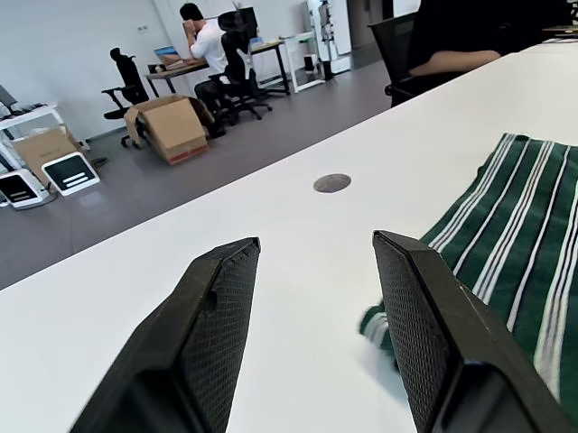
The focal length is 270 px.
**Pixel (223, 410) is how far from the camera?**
Around 6.9 centimeters.

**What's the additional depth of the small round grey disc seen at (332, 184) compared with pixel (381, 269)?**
Around 31.8 centimeters.

